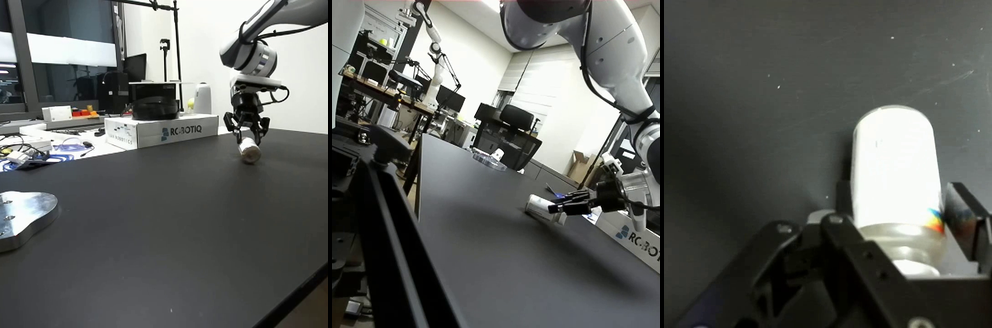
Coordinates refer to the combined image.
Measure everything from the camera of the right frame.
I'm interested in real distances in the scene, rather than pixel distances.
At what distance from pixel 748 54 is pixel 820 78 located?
58 mm

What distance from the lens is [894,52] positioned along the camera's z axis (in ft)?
0.95

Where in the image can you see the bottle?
(896, 169)

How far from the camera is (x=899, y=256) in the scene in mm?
142

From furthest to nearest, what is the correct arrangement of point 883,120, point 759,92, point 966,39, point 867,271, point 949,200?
point 966,39 > point 759,92 > point 883,120 > point 949,200 > point 867,271

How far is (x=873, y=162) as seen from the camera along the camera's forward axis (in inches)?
6.63

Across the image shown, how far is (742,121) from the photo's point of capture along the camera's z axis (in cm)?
22.9

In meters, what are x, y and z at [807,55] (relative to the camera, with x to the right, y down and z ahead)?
(-0.016, -0.088, 0.270)

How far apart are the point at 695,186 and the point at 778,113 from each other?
0.245 feet

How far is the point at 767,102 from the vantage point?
0.789ft

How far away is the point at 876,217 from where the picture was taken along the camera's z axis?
150mm

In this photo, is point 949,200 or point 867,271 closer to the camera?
point 867,271

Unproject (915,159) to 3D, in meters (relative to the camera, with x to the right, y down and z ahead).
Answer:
(0.044, -0.002, 0.165)

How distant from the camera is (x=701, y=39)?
26.1 cm

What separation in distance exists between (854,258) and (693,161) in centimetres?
14.9

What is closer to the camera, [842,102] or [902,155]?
[902,155]

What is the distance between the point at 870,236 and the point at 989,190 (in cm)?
12.7

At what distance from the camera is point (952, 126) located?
0.840 feet
